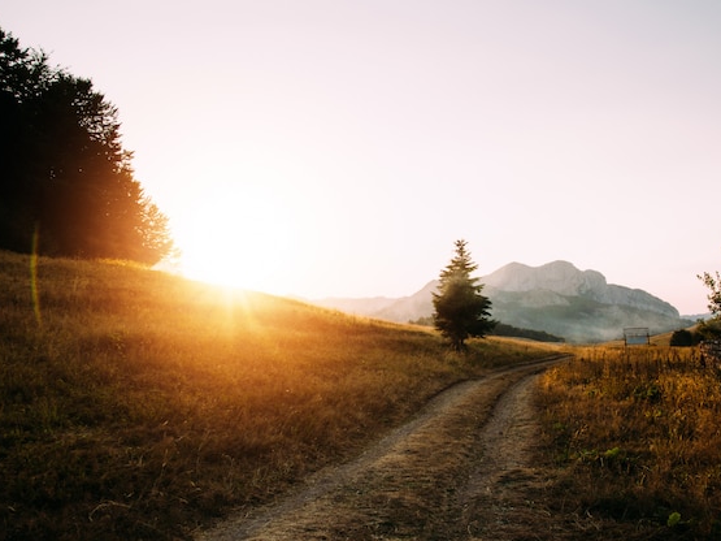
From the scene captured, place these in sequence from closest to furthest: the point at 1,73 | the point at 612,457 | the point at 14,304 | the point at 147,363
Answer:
the point at 612,457 → the point at 147,363 → the point at 14,304 → the point at 1,73

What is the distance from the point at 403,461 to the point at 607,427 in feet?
17.6

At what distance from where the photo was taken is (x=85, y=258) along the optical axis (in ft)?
109

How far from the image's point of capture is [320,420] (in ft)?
38.5

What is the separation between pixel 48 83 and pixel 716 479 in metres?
49.8

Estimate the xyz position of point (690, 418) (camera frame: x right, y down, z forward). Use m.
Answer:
(8.09, 3.63, 10.49)

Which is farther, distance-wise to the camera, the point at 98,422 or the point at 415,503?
the point at 98,422

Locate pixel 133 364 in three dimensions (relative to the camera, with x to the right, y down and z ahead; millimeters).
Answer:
(-6926, 2870, 12482)

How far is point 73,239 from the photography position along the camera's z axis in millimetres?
36180

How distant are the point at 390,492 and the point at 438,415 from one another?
7.22m

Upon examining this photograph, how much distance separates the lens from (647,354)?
21.4 meters

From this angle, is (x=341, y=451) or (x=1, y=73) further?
(x=1, y=73)

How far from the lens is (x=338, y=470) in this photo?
9.38 m

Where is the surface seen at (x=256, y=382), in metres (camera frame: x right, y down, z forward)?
(-3.39, 3.66, 13.48)

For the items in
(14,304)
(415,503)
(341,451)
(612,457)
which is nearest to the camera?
(415,503)

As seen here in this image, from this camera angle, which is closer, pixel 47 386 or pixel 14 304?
pixel 47 386

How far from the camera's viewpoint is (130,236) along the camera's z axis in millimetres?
41038

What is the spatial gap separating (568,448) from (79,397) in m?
11.5

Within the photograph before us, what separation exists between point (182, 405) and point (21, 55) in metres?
40.5

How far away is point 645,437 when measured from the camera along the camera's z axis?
32.6 feet

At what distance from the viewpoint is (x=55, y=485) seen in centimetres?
655

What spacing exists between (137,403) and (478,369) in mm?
23335

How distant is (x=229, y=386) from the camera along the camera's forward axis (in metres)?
12.5
